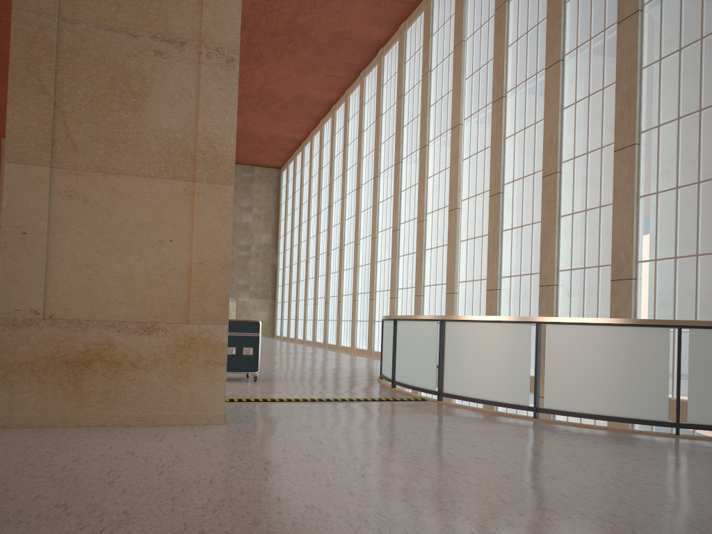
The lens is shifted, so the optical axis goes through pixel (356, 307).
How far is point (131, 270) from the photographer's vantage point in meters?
8.68

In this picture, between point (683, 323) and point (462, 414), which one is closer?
point (683, 323)

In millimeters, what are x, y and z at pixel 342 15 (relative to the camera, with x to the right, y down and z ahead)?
(-697, -15004, 31648)

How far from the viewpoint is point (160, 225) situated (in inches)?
347

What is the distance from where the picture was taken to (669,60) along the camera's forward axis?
15.2 m

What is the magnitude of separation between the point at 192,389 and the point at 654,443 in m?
6.62

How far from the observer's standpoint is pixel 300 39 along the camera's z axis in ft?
113

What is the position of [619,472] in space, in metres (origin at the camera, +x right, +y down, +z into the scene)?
(2.92, 1.83, 6.80)

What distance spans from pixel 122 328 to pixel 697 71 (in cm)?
1386

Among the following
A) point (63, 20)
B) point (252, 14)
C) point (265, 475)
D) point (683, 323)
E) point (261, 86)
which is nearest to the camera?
point (265, 475)

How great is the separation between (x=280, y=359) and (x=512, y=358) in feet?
48.1

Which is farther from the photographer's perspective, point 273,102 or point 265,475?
point 273,102

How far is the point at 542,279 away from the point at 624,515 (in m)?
15.0

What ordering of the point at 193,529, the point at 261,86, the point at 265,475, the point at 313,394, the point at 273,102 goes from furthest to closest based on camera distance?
the point at 273,102
the point at 261,86
the point at 313,394
the point at 265,475
the point at 193,529

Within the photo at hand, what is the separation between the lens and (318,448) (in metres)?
7.54

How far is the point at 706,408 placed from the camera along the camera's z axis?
9.23 meters

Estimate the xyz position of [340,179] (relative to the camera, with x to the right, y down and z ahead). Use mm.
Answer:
(-1089, -8928, 42816)

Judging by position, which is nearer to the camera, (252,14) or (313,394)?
(313,394)

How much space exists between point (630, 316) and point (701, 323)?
6857mm

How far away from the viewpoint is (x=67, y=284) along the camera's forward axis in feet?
27.7

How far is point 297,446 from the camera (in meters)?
7.62

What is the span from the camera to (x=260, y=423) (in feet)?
30.3

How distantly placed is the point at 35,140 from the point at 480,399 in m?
8.38
